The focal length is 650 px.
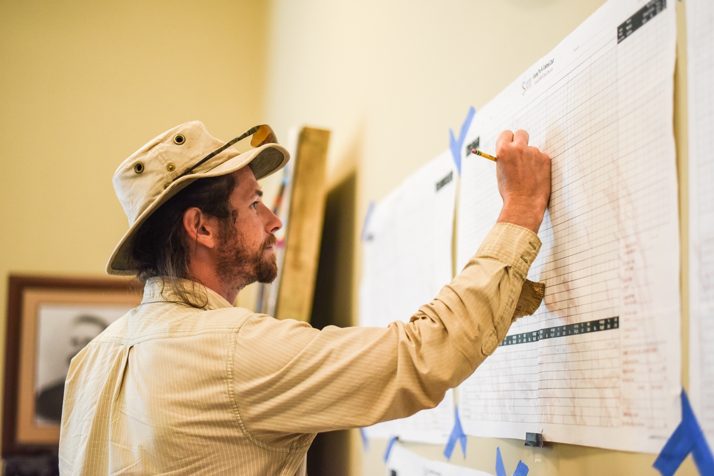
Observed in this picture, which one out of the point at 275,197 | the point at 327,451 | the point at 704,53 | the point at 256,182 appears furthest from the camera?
the point at 275,197

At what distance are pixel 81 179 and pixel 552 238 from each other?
115 inches

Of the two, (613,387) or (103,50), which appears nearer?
(613,387)

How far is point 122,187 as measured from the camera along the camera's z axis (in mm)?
1168

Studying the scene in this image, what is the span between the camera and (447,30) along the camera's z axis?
4.04 feet

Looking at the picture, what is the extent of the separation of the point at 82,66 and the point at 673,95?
328cm

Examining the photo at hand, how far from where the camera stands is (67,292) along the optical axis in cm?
318

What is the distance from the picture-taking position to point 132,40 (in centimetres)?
341

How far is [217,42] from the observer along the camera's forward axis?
11.6 ft

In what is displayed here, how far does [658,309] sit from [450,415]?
1.79 ft

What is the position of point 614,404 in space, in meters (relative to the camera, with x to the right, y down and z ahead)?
(0.28, 0.18, 0.71)

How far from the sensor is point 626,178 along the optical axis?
0.71 meters

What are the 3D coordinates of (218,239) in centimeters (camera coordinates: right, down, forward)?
(-24, 0, 114)

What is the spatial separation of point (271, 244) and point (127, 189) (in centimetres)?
27

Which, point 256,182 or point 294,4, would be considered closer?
point 256,182

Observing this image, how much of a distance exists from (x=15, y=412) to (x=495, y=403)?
2.81 m

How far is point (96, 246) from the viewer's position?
3217mm

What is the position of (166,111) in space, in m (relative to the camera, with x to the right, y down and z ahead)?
(-0.99, -0.66, 3.37)

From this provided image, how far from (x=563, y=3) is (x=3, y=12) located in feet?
10.8

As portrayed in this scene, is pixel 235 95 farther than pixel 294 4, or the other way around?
pixel 235 95

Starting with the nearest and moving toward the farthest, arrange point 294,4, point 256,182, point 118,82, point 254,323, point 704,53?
1. point 704,53
2. point 254,323
3. point 256,182
4. point 294,4
5. point 118,82

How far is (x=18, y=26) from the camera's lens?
130 inches

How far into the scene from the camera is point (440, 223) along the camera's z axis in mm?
1231
